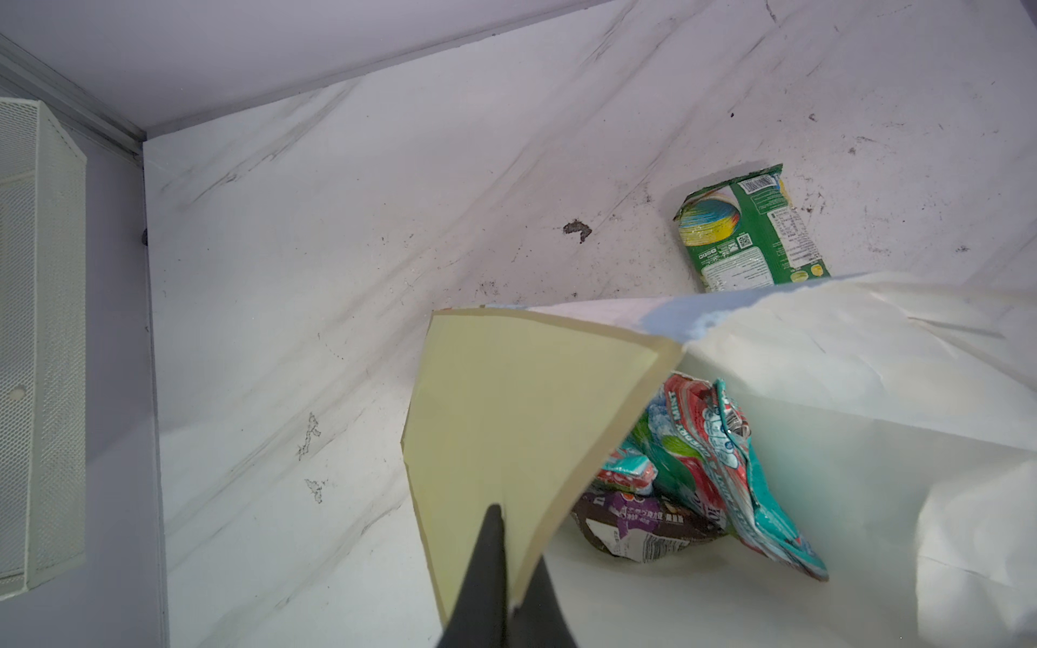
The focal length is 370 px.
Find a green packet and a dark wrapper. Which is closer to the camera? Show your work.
Green packet: at (752, 235), depth ≈ 37.2 cm
Dark wrapper: at (633, 521), depth ≈ 27.2 cm
Comparison: 27.2 < 37.2
Closer: dark wrapper
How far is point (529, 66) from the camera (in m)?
0.468
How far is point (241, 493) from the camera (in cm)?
40.2
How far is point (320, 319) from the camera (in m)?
0.430
